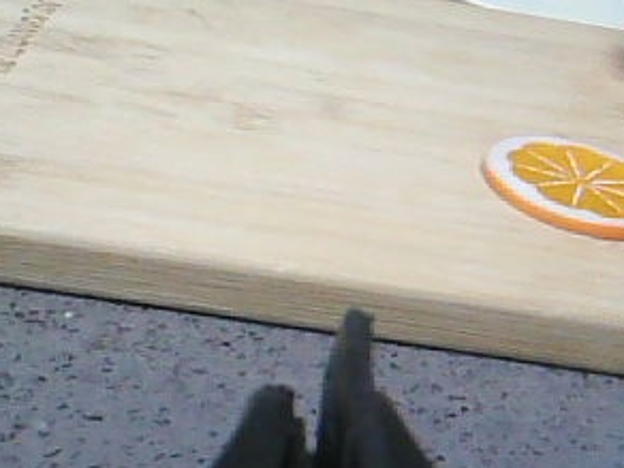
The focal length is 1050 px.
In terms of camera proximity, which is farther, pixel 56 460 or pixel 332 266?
pixel 332 266

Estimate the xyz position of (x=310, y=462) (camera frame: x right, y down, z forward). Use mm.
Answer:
(0, 28, 129)

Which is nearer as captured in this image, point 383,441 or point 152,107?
point 383,441

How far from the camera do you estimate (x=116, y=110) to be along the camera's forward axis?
1.007 ft

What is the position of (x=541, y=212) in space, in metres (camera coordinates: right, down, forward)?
(0.063, -0.006, 0.286)

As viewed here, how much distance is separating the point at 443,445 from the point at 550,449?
0.95 inches

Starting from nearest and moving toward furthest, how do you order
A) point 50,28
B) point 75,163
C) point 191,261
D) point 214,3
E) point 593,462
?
point 593,462 → point 191,261 → point 75,163 → point 50,28 → point 214,3

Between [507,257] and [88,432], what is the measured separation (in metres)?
0.116

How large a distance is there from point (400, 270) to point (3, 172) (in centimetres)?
10.3

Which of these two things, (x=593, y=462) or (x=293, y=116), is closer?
(x=593, y=462)

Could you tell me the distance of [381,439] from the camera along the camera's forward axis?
10.4 cm

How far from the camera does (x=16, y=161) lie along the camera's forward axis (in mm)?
272

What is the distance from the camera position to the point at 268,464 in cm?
10.2

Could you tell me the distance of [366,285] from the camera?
24.9cm

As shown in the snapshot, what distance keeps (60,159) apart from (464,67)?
170mm

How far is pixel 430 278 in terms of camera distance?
25.4cm

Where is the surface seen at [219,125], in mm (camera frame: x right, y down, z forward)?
(-27, -32, 309)

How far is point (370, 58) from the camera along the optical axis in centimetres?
37.9

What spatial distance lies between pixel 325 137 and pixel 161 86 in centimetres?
5.6

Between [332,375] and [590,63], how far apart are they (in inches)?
12.41

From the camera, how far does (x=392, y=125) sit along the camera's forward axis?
0.329 m

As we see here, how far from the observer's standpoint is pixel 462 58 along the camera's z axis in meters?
0.395

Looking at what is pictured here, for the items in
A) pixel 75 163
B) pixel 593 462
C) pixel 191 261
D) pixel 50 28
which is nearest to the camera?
pixel 593 462
